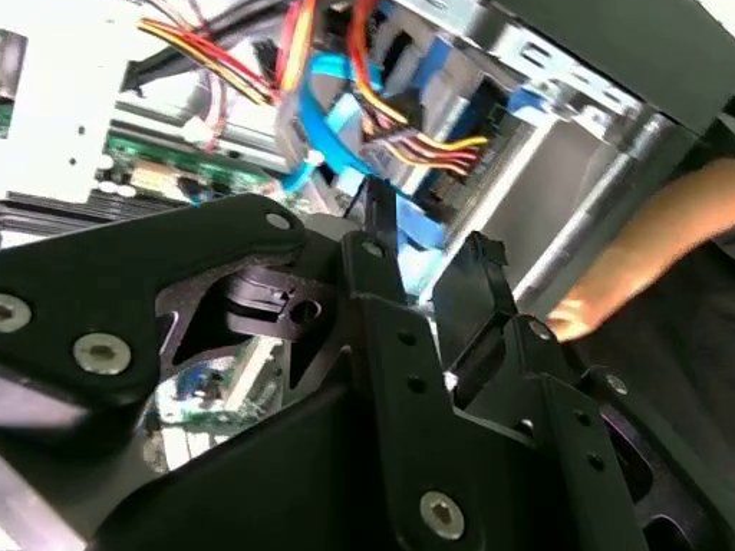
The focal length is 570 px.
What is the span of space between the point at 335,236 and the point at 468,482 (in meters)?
0.064

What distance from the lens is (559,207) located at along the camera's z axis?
27.1 centimetres

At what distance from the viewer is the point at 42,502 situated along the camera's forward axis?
6.1 cm

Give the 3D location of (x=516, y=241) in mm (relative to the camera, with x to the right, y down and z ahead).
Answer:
(79, -18, 299)

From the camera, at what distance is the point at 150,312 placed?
0.247ft

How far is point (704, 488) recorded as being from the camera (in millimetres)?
93

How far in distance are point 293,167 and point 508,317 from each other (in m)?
0.220

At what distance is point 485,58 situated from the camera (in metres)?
0.220

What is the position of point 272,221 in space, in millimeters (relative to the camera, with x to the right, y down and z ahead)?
(-17, -10, 105)

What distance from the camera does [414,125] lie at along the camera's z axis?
0.184m

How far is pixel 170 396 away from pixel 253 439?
0.425 m

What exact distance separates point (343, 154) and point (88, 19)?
73 millimetres

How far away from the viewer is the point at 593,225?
0.841ft

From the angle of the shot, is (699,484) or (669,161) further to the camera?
(669,161)

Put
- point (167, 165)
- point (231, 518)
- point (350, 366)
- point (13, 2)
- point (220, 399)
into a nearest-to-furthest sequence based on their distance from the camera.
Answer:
1. point (231, 518)
2. point (350, 366)
3. point (13, 2)
4. point (167, 165)
5. point (220, 399)

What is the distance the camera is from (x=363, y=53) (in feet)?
0.595

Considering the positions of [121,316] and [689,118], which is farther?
[689,118]

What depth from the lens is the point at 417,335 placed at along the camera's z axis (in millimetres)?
91

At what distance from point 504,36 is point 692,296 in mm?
656

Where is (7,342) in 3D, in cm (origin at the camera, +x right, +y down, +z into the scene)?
(-3.9, 0.7, 6.3)

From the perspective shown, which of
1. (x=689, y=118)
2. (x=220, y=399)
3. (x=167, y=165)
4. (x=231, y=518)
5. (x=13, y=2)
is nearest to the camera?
(x=231, y=518)

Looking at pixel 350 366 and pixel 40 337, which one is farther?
pixel 350 366
